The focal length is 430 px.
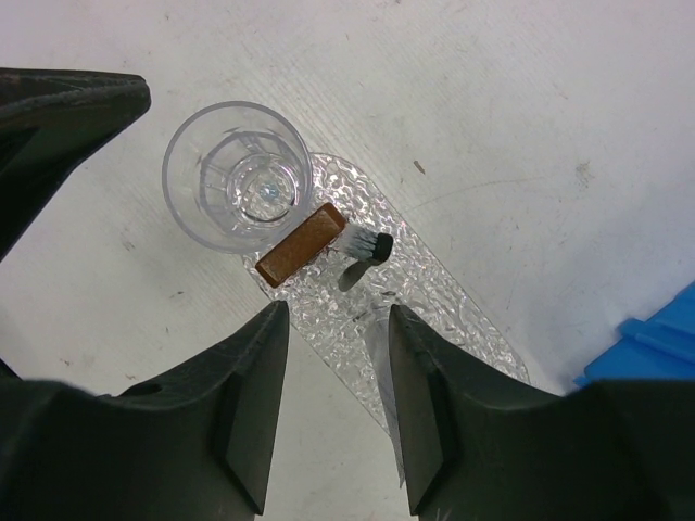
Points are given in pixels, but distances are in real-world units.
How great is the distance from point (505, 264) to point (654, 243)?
0.398 ft

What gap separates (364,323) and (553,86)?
23.3 cm

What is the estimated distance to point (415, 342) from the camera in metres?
0.103

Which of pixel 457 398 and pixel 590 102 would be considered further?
pixel 590 102

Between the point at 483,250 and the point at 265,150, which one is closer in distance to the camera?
the point at 265,150

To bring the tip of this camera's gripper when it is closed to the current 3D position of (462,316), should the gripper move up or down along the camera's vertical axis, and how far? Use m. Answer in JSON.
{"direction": "down", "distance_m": 0.027}

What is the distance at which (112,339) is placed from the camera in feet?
1.096

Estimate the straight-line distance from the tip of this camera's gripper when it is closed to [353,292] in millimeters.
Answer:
184

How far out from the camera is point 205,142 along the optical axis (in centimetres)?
25.8

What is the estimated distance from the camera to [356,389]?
341 millimetres

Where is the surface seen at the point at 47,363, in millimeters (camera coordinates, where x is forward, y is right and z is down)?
(335, -236, 82)

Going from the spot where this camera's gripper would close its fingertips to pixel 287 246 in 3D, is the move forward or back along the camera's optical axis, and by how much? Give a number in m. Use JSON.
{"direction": "forward", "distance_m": 0.099}

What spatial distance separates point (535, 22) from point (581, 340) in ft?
0.821

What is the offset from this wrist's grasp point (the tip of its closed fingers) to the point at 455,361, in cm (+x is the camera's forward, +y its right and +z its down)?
(-5.8, 2.6, 0.3)

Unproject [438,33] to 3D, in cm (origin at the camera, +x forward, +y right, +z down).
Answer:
(31.9, 7.0, -17.0)

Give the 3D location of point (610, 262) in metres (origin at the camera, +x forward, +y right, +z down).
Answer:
(0.338, 0.212, 0.002)

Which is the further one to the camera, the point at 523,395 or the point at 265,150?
the point at 265,150

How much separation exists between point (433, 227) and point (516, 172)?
77 mm

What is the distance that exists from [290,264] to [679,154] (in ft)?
1.036

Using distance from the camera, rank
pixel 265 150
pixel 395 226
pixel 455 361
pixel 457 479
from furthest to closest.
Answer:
pixel 395 226 → pixel 265 150 → pixel 455 361 → pixel 457 479

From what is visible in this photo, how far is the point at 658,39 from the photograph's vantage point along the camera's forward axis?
1.057 ft

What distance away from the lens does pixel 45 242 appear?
1.070 ft

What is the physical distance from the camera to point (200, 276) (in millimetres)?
331

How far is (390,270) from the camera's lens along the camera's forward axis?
332 millimetres

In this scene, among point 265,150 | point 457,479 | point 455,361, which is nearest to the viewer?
point 457,479

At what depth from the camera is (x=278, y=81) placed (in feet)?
1.047

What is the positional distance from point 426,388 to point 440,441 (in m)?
0.012
